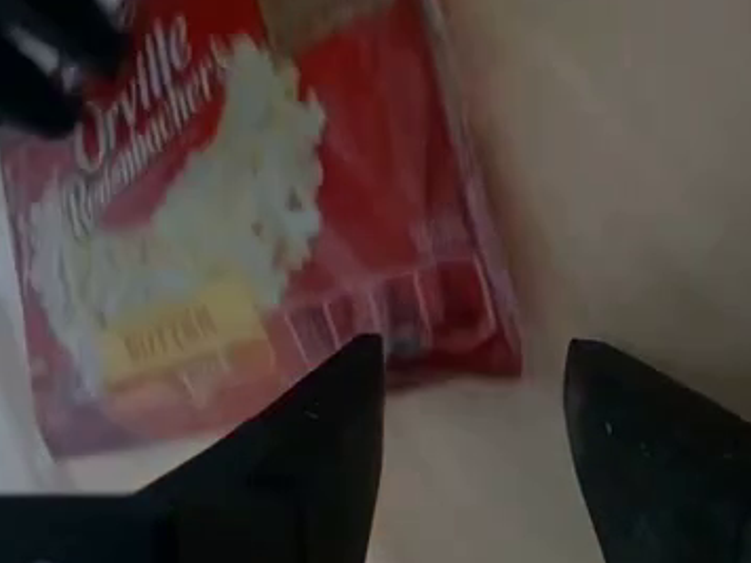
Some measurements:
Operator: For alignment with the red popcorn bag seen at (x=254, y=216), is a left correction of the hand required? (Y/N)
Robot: Y.
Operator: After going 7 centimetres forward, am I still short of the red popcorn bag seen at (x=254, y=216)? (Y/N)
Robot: N.
